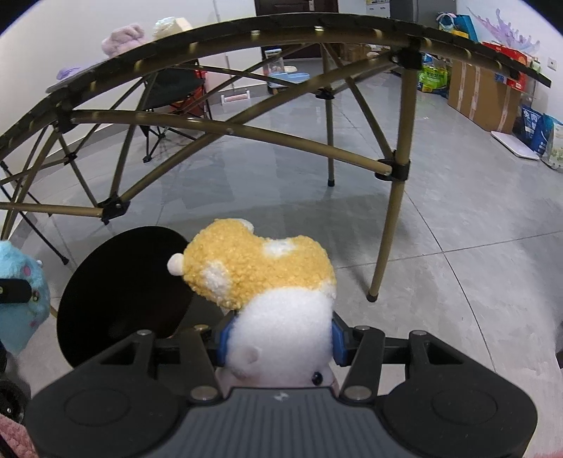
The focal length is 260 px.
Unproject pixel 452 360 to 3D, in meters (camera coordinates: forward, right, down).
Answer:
(0.065, 0.054, 0.034)

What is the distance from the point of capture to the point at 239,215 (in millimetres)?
758

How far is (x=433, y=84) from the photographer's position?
1625mm

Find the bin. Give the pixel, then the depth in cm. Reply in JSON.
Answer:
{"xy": [123, 292], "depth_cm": 37.0}

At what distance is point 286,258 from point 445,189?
87.9cm

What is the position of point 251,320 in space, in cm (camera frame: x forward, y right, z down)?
(11.2, -1.4, 2.9)

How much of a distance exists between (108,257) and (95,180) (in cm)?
115.3

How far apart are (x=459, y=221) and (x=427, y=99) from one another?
60.75 inches

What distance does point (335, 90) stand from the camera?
20.36 inches

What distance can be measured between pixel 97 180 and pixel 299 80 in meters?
1.49

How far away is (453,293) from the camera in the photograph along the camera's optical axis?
20.18 inches

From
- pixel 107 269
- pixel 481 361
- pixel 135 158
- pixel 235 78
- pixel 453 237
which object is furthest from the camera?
pixel 135 158

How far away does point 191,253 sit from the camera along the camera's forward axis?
0.15 metres

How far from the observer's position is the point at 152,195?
89.8 cm

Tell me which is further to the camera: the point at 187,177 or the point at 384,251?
the point at 187,177

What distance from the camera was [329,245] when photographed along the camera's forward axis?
0.65 meters

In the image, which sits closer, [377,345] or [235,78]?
[377,345]

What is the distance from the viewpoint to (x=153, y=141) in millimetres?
1306
